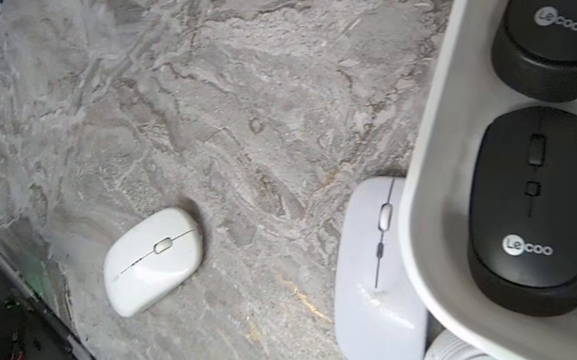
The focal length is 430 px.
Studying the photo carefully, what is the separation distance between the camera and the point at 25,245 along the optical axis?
475mm

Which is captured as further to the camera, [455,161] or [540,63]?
[455,161]

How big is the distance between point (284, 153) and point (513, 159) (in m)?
0.16

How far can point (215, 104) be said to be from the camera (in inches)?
14.00

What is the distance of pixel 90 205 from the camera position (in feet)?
1.40

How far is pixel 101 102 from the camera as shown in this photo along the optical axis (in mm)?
432

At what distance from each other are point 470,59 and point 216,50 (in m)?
0.21

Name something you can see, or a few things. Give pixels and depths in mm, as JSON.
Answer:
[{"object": "white storage box", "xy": [441, 118], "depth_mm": 204}]

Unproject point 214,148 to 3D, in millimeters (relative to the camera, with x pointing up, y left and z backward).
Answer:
(25, 61, -353)

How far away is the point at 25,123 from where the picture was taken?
50.1 cm

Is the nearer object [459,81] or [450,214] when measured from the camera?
[459,81]

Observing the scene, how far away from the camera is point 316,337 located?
294mm

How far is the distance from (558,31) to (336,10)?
14.8cm

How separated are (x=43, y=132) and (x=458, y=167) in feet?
1.43

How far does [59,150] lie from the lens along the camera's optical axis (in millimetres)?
461

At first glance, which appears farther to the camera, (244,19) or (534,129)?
(244,19)

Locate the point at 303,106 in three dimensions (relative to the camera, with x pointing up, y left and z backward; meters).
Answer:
(0.051, -0.011, -0.313)

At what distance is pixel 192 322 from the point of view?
0.35 meters
